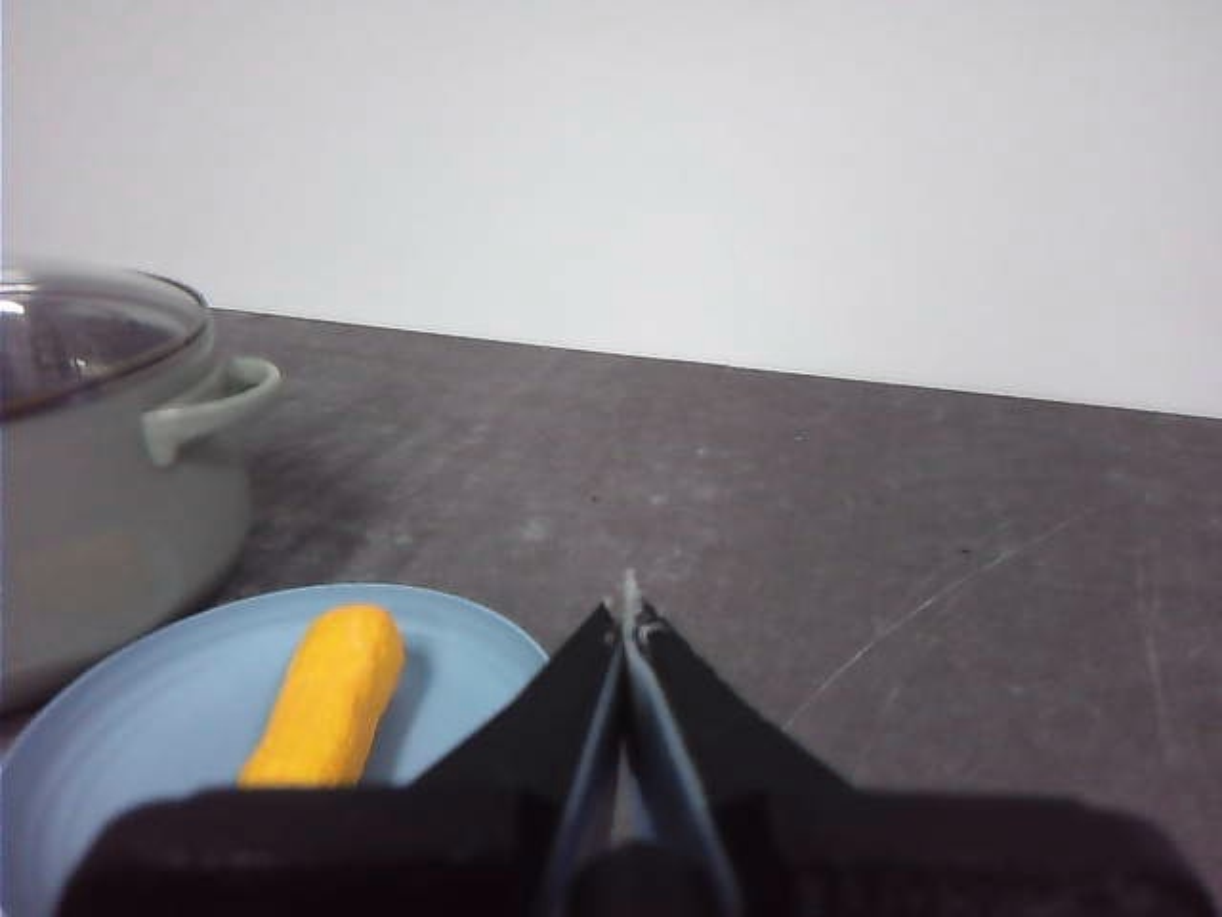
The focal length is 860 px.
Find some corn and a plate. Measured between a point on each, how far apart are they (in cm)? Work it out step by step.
Corn: at (329, 696), depth ≈ 31.8 cm
Plate: at (134, 726), depth ≈ 33.9 cm
Offset across the image ≈ 8.5 cm
Depth offset = 33.9 - 31.8 = 2.1 cm
Total distance = sqrt(offset across the image^2 + depth offset^2) = sqrt(8.5^2 + 2.1^2) = 8.8 cm
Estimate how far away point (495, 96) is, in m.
0.72
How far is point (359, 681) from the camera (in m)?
0.33
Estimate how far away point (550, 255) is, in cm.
76.7
